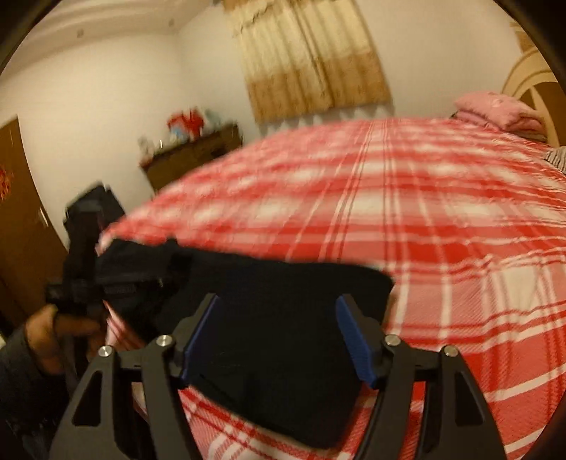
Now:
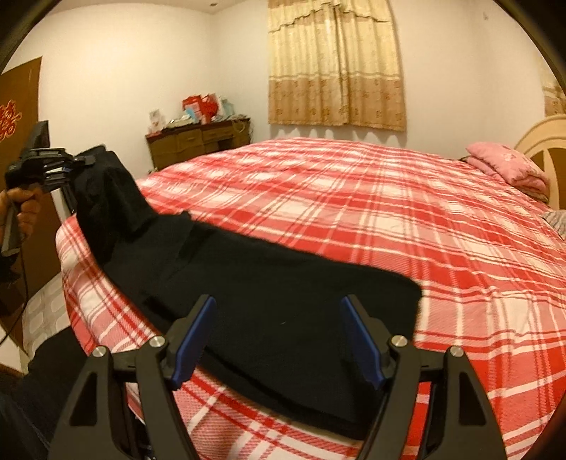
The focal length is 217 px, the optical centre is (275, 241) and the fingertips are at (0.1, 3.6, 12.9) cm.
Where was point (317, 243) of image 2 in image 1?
[287, 244]
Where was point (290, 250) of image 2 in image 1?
[257, 258]
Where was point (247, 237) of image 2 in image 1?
[220, 253]
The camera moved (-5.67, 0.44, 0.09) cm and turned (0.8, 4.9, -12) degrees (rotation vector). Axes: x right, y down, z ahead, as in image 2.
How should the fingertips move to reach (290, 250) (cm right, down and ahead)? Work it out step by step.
Match in image 1: (257, 258)
Lens distortion: small
With the camera's turn undone = (257, 258) rotated by (-0.8, -4.9, 12) degrees = (235, 255)
Shift in x = 235 - 290 = -55 px
Pixels from centre = 235 - 275 = -40 px
Depth = (focal length * move right - pixels from centre * move ahead) / shift = (217 * (-5.67) - (-40) * 0.09) / (-55) = (-1230.39 - (-3.6)) / (-55) = -1226.79 / (-55) = 22.3 cm
Right of the camera = (x - centre x) * depth / focal length = (290 - 275) * 22.3 / 217 = 1.5 cm
Down from the camera = (y - centre y) * depth / focal length = (250 - 241) * 22.3 / 217 = 0.9 cm
Offset = (right, down, depth) - fingertips = (1.5, 0.9, 22.3) - (0.1, 3.6, 12.9) = (1.4, -2.7, 9.4) cm
Between the fingers? no
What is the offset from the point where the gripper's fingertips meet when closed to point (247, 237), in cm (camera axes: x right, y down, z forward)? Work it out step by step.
Match in image 1: (220, 253)
Lens distortion: small
With the camera's turn undone = (220, 253) rotated by (-0.8, -4.9, 12) degrees = (198, 242)
Shift in x = 198 - 247 = -49 px
Pixels from centre = 198 - 275 = -77 px
Depth = (focal length * move right - pixels from centre * move ahead) / shift = (217 * (-5.67) - (-77) * 0.09) / (-49) = (-1230.39 - (-6.93)) / (-49) = -1223.46 / (-49) = 25.0 cm
Right of the camera = (x - centre x) * depth / focal length = (247 - 275) * 25.0 / 217 = -3.2 cm
Down from the camera = (y - centre y) * depth / focal length = (237 - 241) * 25.0 / 217 = -0.5 cm
Offset = (right, down, depth) - fingertips = (-3.2, -0.5, 25.0) - (0.1, 3.6, 12.9) = (-3.3, -4.1, 12.1) cm
Between the fingers? no
